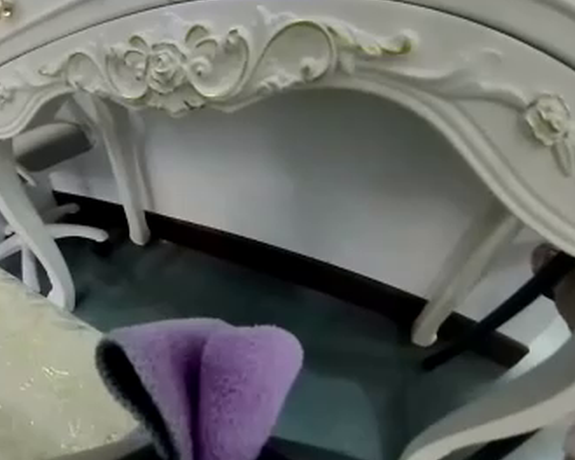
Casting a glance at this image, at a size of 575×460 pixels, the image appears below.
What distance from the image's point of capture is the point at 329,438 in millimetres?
439

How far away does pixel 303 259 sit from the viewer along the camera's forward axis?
0.749 meters

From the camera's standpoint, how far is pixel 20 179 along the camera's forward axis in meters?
0.379

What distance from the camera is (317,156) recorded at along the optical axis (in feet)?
2.034

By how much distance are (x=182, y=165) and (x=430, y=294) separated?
75.5cm

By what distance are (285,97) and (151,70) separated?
43.2cm

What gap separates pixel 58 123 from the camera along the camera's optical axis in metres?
0.590

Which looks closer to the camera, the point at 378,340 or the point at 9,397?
the point at 9,397

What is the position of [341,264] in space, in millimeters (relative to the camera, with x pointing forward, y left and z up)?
(731, -147, -91)

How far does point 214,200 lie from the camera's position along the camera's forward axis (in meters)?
0.751

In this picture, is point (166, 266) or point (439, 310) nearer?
point (439, 310)

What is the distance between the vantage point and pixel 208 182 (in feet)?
2.388

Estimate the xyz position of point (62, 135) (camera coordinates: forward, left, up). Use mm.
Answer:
(557, 574, 301)

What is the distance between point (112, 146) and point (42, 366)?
0.708 meters

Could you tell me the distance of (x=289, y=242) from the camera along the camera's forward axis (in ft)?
2.456

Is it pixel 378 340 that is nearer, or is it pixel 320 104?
pixel 320 104

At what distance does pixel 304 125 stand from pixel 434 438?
628 millimetres

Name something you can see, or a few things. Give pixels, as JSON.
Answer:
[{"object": "cloth", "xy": [212, 382]}]
